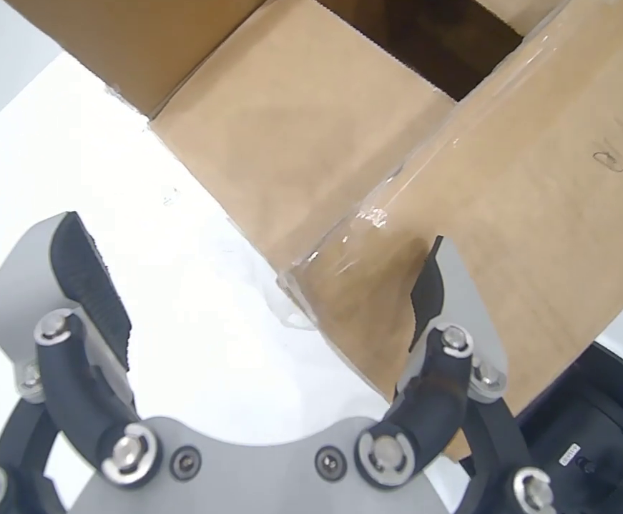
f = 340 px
In the actual world, the point at (x=219, y=507) is how far from the point at (x=392, y=156)?
Answer: 0.162 m
Tell me how far into the scene the point at (x=608, y=143) sits, measured from the camera.
Answer: 0.136 m
Is the point at (x=64, y=372) less than 0.029 m from the camera? Answer yes or no.
Answer: no
0.029 m — is the point at (x=59, y=407) closer than that to the camera? Answer yes or no.
Answer: no
Of the point at (x=219, y=507) and the point at (x=392, y=156), which sits deeper in the scene?
Answer: the point at (x=392, y=156)
